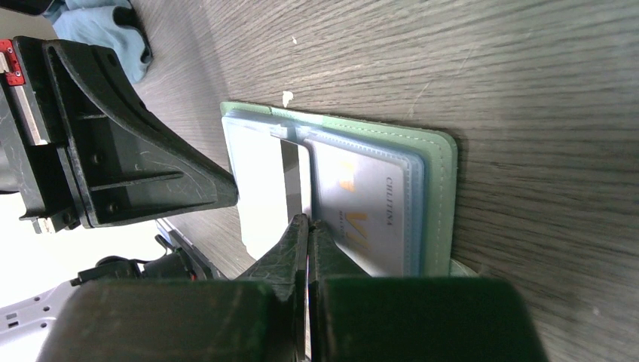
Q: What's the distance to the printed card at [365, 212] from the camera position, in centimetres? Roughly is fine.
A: 12 centimetres.
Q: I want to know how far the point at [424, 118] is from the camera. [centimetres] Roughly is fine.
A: 10 centimetres.
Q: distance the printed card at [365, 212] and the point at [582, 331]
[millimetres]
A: 68 millimetres.
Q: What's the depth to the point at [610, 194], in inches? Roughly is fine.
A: 3 inches.
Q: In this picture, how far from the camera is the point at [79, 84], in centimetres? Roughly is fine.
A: 16 centimetres.
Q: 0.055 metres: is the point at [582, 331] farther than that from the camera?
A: Yes.
